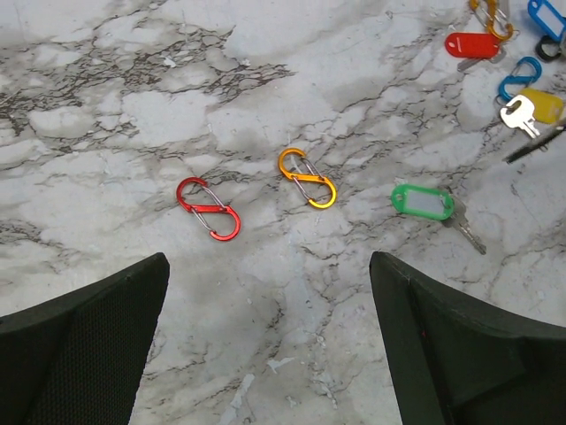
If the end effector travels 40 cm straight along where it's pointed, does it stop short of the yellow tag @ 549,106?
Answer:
no
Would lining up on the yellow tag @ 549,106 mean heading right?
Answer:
yes
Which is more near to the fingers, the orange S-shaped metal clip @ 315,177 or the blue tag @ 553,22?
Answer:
orange S-shaped metal clip
